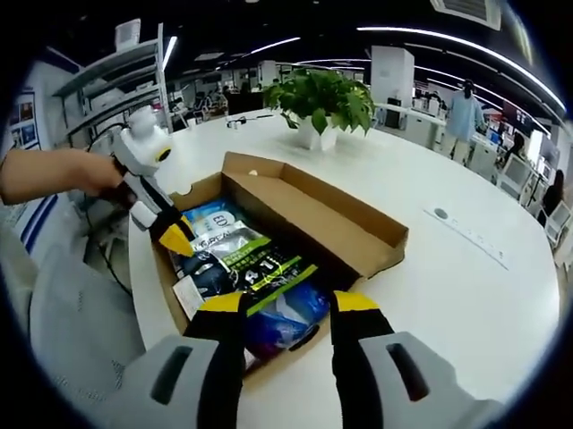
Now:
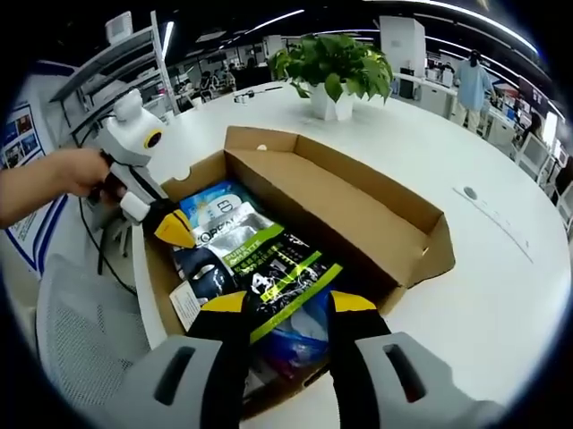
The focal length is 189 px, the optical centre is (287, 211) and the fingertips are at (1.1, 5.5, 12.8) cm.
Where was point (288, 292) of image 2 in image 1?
[274, 284]
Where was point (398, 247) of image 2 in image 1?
[366, 253]
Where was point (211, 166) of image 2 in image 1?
[209, 185]
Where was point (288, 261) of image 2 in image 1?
[275, 262]
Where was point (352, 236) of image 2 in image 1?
[325, 242]
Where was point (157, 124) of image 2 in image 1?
[168, 142]
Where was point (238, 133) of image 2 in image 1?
[234, 159]
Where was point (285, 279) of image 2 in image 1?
[271, 274]
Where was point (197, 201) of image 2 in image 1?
[195, 215]
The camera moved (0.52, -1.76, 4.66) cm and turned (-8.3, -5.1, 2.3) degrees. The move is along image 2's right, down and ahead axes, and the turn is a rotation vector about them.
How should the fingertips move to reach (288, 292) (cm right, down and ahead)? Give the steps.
Same point in image 1: (274, 284)
Lens distortion: small
Corrected for the turn = (274, 284) rotated by (8.3, 5.1, -2.3) degrees = (293, 254)
Parallax in y = 254 − 292 = -38 px
Pixels from centre = 254 − 211 = 43 px
Depth = (focal length × move down − pixels from centre × move ahead) / parallax = (189 × (-1.76) − 43 × 4.66) / (-38) = (-332.64 − 200.38) / (-38) = -533.02 / (-38) = 14.0 cm
Right of the camera ≈ 0.1 cm
Down from the camera ≈ 6.5 cm
Offset = (right, down, depth) − fingertips = (0.1, 6.5, 14.0) − (1.1, 5.5, 12.8) = (-1.0, 1.0, 1.2) cm
If I closed now, would that point be between the fingertips? maybe
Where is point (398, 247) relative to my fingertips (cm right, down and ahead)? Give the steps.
Same point in image 1: (366, 253)
Lens distortion: large, but it has little effect on this depth
Corrected for the turn = (366, 253) rotated by (8.3, 5.1, -2.3) degrees = (386, 223)
Parallax in y = 223 − 247 = -24 px
Pixels from centre = 223 − 211 = 12 px
Depth = (focal length × move down − pixels from centre × move ahead) / parallax = (189 × (-1.76) − 12 × 4.66) / (-24) = (-332.64 − 55.92) / (-24) = -388.56 / (-24) = 16.2 cm
Right of the camera ≈ 11.1 cm
Down from the camera ≈ 3.6 cm
Offset = (right, down, depth) − fingertips = (11.1, 3.6, 16.2) − (1.1, 5.5, 12.8) = (10.0, -1.9, 3.4) cm
If I closed now, would that point be between the fingertips? no
